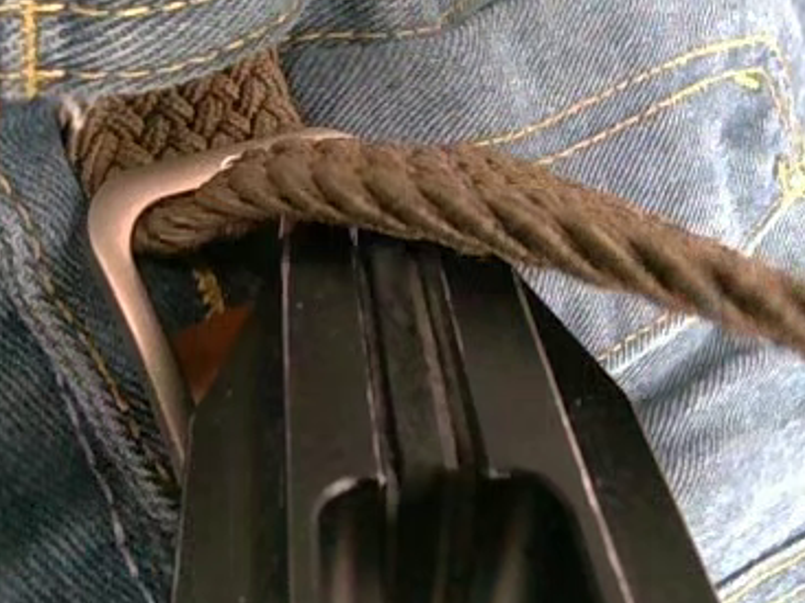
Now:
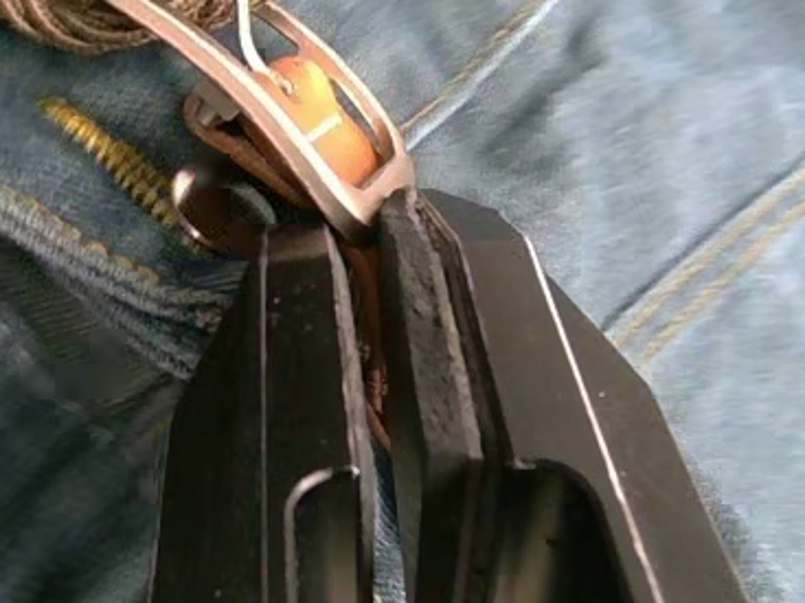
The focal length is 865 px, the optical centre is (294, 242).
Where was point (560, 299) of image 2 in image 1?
on the gripper
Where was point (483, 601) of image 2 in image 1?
on the gripper
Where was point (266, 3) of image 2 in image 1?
hidden
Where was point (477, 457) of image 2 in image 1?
on the gripper
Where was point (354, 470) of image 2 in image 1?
on the gripper
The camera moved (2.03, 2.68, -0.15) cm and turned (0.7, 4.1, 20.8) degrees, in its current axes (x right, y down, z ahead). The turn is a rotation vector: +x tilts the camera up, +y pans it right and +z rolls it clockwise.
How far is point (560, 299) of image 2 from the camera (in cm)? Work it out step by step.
Match in image 1: it moves with the camera, so can't triangulate
Depth by eye ≈ 7.5 cm
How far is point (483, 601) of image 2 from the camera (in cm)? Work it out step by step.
Match in image 1: it moves with the camera, so can't triangulate
Depth by eye ≈ 6.5 cm
